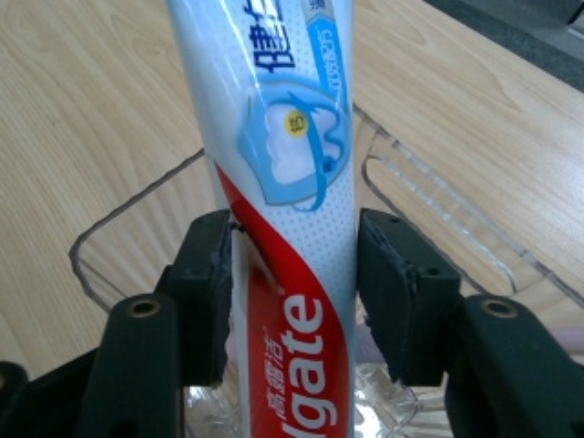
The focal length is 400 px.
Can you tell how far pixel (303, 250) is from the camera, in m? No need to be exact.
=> 0.09 m
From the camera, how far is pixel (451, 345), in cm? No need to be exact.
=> 7 cm
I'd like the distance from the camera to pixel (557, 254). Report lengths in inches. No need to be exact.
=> 9 in
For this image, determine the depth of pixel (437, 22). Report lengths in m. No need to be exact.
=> 0.32 m
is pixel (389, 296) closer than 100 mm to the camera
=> yes
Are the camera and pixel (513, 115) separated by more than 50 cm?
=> no
